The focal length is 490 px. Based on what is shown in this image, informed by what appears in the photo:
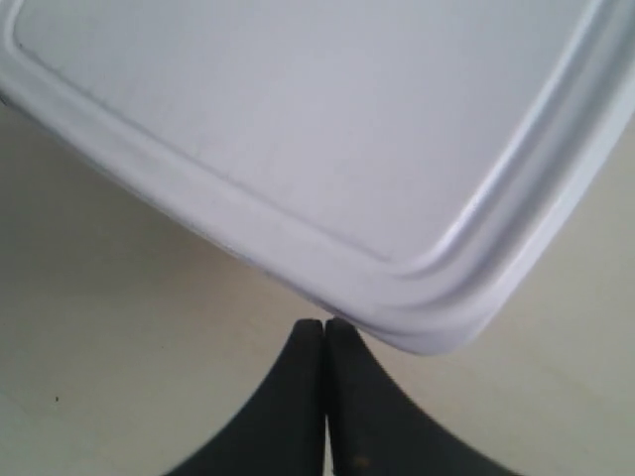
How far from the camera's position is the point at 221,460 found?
6.4 cm

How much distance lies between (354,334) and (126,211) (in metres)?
0.148

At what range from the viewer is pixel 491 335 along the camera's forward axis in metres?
0.160

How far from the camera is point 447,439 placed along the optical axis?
68 mm

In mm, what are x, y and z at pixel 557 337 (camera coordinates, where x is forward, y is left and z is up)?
(154, -75, -37)

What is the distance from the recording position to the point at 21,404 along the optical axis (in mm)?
219

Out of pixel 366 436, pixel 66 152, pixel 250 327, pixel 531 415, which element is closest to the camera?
pixel 366 436

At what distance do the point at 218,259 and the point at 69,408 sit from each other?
92 mm

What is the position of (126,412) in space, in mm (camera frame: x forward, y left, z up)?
(200, 77, -79)

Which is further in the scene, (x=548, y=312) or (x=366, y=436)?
(x=548, y=312)

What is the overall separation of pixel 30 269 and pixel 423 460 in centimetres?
22.2

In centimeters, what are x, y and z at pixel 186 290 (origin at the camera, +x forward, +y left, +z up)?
(20.1, 5.3, -2.9)

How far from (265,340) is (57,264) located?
0.109 m

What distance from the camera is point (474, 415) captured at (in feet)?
0.518

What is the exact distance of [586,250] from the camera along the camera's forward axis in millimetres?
155

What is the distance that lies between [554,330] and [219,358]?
0.119 metres

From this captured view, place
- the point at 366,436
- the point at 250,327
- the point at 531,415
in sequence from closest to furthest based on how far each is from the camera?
the point at 366,436 < the point at 531,415 < the point at 250,327

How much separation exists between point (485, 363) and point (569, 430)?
29 millimetres

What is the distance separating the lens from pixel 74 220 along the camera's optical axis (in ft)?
0.740

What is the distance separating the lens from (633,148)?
0.511ft

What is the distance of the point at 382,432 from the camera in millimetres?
70

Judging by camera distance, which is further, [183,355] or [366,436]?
[183,355]

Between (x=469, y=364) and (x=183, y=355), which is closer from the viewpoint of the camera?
(x=469, y=364)
